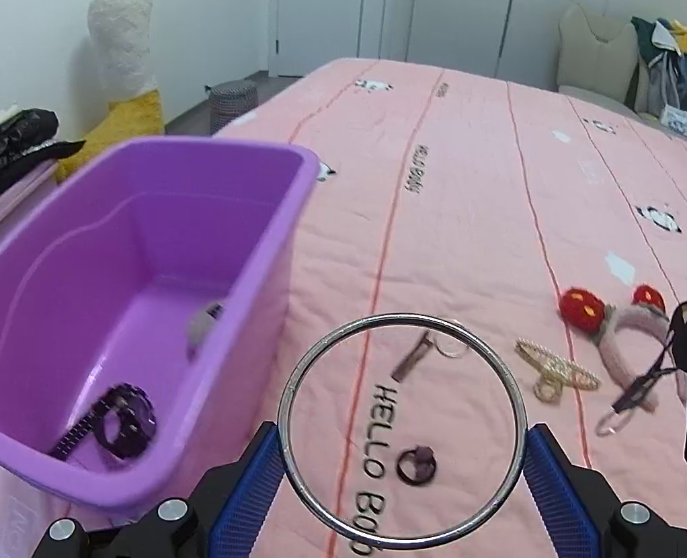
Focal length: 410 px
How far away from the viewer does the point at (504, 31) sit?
around 182.8 centimeters
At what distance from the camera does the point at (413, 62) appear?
around 212.1 centimeters
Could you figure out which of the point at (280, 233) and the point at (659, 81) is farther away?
the point at (659, 81)
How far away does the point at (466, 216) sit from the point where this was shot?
around 64.7 centimeters
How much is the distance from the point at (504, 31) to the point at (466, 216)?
around 184.1 centimeters
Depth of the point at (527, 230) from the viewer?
around 63.2 centimeters
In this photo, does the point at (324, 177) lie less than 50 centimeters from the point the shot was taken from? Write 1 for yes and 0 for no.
0
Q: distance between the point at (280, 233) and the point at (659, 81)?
around 210.8 centimeters
